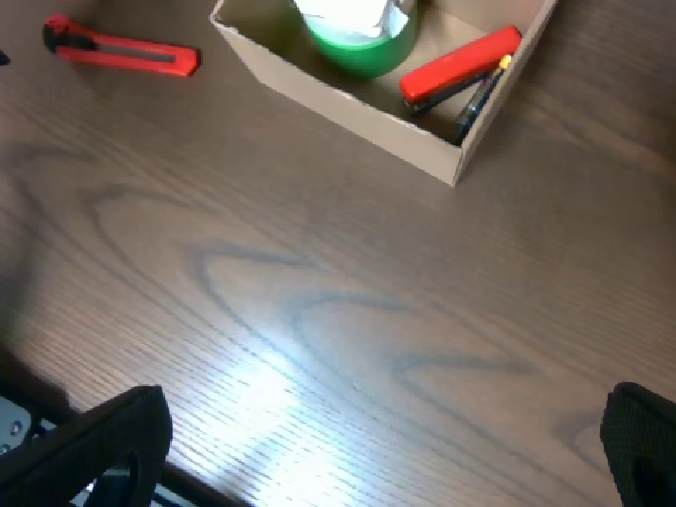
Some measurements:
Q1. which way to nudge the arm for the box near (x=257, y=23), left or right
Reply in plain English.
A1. Compared with the jaws, the box near (x=257, y=23) is off to the left.

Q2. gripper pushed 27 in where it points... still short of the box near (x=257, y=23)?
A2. No.

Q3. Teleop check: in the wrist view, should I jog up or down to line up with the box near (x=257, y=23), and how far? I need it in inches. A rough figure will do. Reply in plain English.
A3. The TCP, moving up or down in the tool frame to center on the box near (x=257, y=23), needs to go 3 in up.

